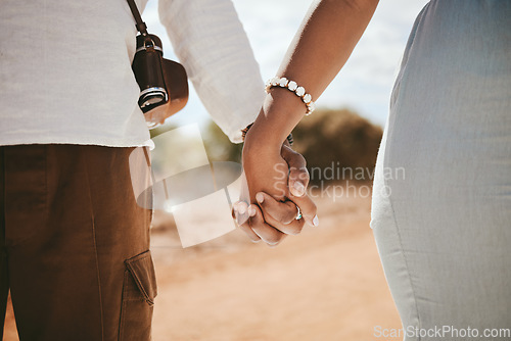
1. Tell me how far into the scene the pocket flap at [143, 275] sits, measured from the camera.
About 806 mm
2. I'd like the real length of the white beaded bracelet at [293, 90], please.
About 73 mm
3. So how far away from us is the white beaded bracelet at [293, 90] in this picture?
About 795 mm
